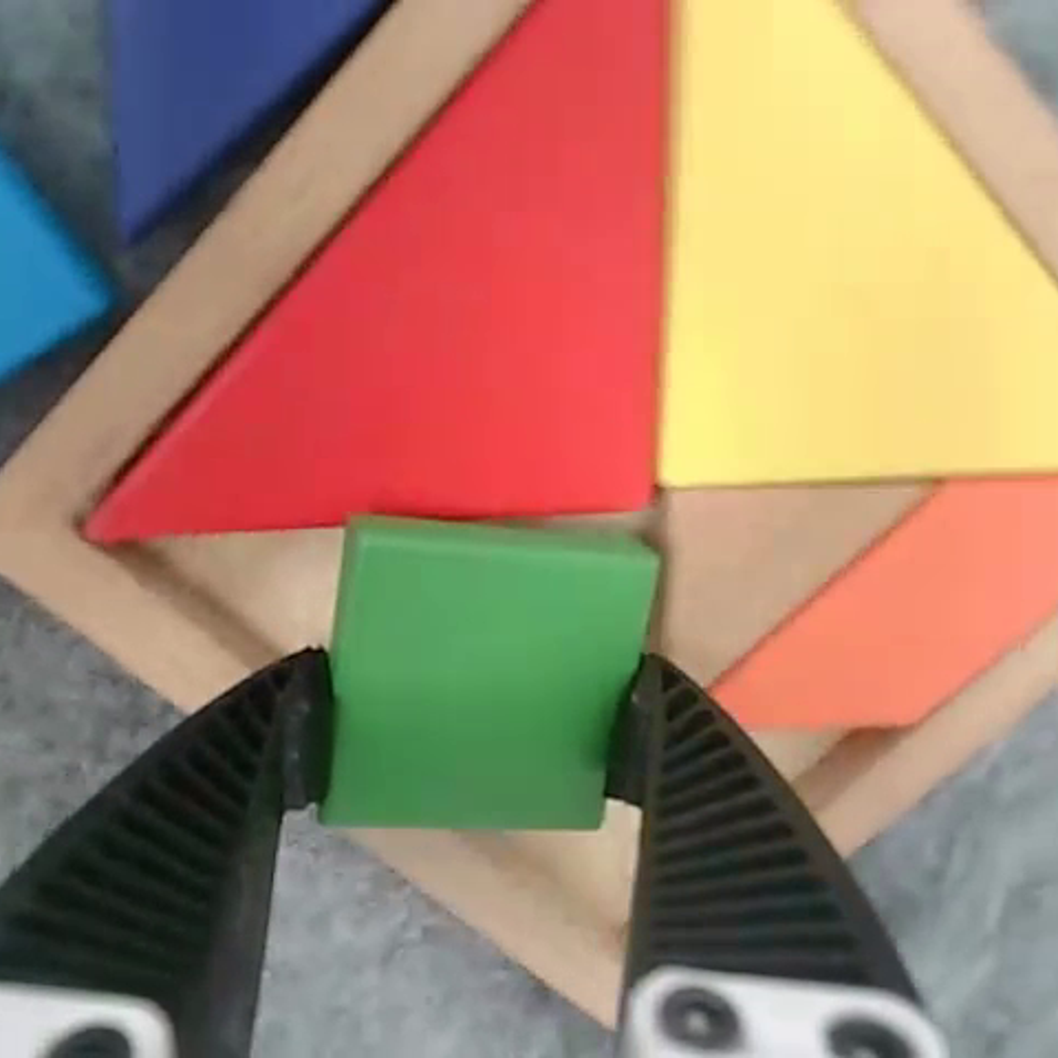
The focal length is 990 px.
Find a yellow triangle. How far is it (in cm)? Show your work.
Location: (840, 289)
Opposite edges: (891, 73), (891, 477)
Size in the image = 477 - 73 = 404 px
Physical size ≈ 4.9 cm
Distance from the camera = focal length × physical size / size in the image = 990 × 4.9 / 404 = 12.0 cm
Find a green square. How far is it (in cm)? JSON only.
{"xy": [486, 673], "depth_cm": 12.3}
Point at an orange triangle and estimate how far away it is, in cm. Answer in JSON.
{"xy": [940, 607], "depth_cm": 13.8}
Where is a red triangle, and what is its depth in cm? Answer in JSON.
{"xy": [444, 331], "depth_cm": 11.8}
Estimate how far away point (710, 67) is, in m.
0.113
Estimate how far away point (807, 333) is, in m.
0.123
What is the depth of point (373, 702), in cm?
12.3
